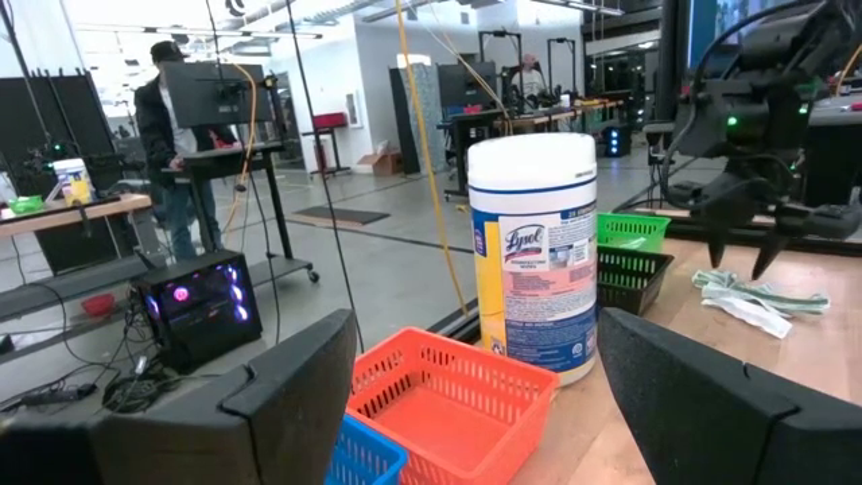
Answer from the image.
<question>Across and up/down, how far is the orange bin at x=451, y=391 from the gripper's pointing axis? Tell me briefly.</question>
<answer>You'd move 0.4 cm to the right and 19.1 cm down.</answer>
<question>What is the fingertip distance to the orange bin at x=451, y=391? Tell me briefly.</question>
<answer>I estimate 28.8 cm.</answer>
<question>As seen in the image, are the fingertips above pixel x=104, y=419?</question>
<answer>Yes.</answer>
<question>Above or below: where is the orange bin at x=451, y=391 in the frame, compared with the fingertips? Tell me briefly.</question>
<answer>The orange bin at x=451, y=391 appears below the fingertips in the frame.</answer>
